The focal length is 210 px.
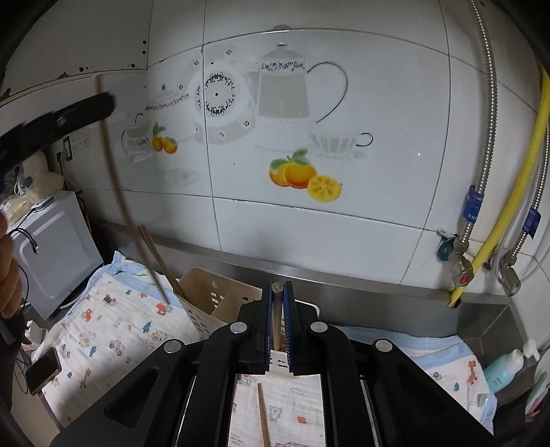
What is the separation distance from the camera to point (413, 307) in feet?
0.98

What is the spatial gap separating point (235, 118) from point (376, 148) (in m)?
0.19

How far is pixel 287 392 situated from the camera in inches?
10.52

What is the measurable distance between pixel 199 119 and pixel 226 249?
9.26 inches

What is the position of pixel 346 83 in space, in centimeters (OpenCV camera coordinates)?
(8.5, -17.7, 19.2)

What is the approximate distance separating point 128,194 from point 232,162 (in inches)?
12.21

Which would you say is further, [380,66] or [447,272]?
[447,272]

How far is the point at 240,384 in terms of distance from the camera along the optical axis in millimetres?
277

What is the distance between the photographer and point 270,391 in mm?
269

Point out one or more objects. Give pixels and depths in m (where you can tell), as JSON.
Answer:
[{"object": "wooden chopstick", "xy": [276, 316]}, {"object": "holder", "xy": [210, 299], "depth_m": 0.339}, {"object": "soap bottle", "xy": [504, 370]}, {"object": "phone", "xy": [43, 371]}, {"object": "microwave", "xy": [52, 248]}, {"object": "patterned cloth", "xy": [113, 330], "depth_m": 0.330}]

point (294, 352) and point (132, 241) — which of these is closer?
point (294, 352)

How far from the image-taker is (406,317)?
0.31m

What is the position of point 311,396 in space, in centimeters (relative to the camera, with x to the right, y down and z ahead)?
(5.9, 25.8, 25.8)

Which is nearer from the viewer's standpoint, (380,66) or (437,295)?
(380,66)

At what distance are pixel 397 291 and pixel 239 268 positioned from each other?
278 mm

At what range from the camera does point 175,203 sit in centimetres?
37.5

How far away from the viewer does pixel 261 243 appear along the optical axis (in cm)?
35.8

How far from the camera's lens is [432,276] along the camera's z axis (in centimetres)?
28.3
